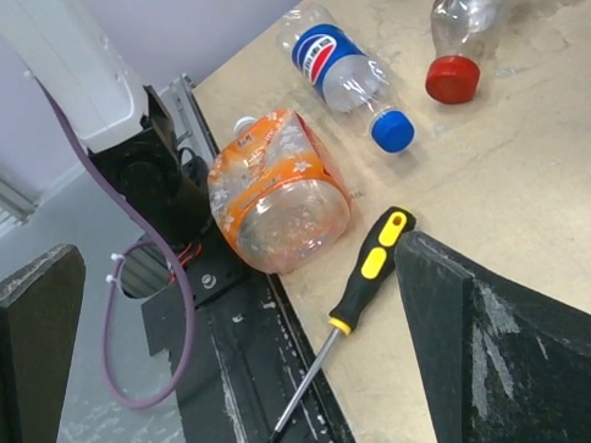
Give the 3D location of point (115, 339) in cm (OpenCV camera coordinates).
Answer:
(-20.4, 13.4, 57.3)

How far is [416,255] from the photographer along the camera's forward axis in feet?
0.43

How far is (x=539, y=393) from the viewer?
0.275 feet

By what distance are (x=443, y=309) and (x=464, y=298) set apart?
0.01m

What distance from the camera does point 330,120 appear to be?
0.61 meters

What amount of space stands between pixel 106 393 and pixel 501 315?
1.741ft

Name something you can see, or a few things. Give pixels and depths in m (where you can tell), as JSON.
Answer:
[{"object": "red-cap bottle", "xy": [460, 5]}, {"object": "Pepsi bottle", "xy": [346, 72], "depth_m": 0.549}, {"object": "orange-label bottle", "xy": [277, 189], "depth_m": 0.463}, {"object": "yellow-handled screwdriver", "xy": [363, 280], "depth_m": 0.448}]

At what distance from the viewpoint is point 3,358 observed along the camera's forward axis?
9.5 centimetres

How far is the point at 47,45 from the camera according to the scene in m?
0.38

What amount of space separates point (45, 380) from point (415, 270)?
91 millimetres

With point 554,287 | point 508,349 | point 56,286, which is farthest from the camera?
point 554,287

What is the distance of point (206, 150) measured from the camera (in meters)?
0.67

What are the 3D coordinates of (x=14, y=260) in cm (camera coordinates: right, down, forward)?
(-40.5, 5.5, 71.7)

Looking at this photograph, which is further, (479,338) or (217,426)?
(217,426)

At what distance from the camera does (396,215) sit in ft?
1.53

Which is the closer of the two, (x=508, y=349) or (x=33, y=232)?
(x=508, y=349)

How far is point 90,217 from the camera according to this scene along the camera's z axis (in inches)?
27.91

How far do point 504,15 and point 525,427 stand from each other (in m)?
0.53
